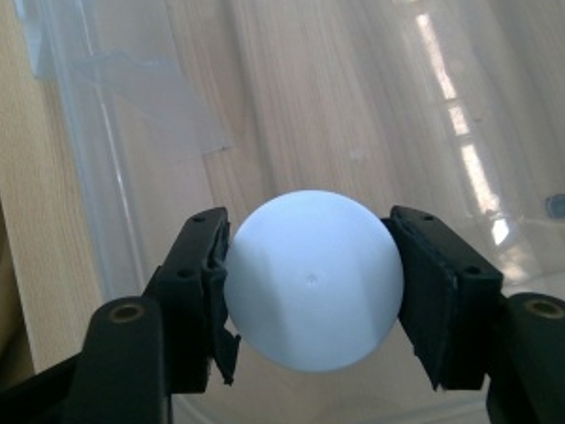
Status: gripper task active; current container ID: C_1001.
**Question:** Please tell me whether the white ball at (309, 277) or the point at (341, 407) is farther from the camera.
**Answer:** point at (341, 407)

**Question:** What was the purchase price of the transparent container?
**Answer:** The photo cannot show this.

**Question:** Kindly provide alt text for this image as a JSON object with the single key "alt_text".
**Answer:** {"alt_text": "A black two-jaw gripper holds a round, pale object above a clear plastic container on a wooden surface."}

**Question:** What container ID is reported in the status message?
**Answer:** C_1001

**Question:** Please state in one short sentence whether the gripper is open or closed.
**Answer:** The gripper is partly open, with its jaws closed around an object.

